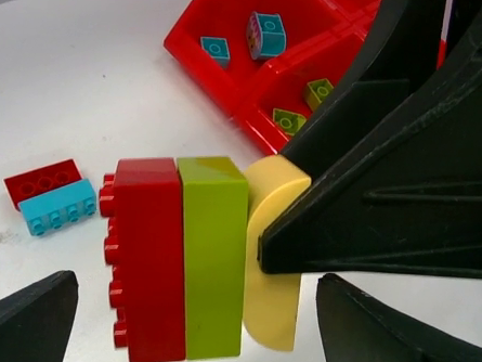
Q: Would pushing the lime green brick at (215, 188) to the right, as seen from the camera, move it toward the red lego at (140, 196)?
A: no
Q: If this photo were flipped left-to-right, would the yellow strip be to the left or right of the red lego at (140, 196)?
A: left
